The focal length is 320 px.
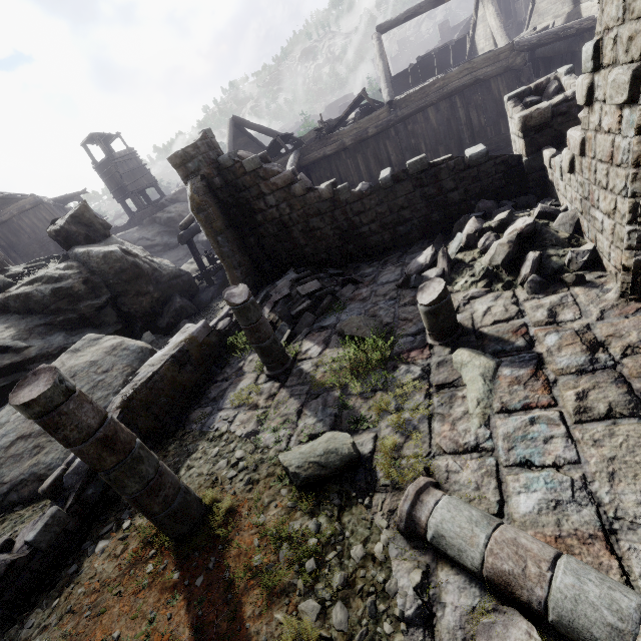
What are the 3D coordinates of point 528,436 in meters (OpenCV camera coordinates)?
(2.62, 1.46, 4.04)

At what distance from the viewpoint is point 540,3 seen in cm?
1509

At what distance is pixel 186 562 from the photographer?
4469 mm

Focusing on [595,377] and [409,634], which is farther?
[595,377]

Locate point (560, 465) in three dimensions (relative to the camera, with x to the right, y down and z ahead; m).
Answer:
(2.70, 1.63, 3.60)

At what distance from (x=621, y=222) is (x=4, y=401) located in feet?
55.8

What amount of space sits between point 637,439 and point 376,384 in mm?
3497

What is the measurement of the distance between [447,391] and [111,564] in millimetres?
5852

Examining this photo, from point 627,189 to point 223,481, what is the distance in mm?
7597

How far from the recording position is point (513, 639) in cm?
267

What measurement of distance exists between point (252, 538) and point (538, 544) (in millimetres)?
3453

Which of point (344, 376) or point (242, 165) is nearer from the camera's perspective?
point (344, 376)

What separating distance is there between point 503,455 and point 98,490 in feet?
22.9

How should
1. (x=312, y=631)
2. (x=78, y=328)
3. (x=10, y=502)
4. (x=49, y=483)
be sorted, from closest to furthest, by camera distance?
(x=312, y=631) < (x=49, y=483) < (x=10, y=502) < (x=78, y=328)

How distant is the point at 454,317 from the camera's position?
5.88 metres

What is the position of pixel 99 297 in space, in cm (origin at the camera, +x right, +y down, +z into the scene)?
(-939, -96, 1362)

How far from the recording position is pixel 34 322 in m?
12.6

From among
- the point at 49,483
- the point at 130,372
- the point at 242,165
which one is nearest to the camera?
the point at 49,483

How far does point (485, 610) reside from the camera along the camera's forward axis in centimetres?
288

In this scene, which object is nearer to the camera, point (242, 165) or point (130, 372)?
point (130, 372)

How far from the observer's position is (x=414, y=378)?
18.7 ft

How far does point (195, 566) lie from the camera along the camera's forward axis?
4.40 metres

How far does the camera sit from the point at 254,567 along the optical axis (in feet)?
13.4
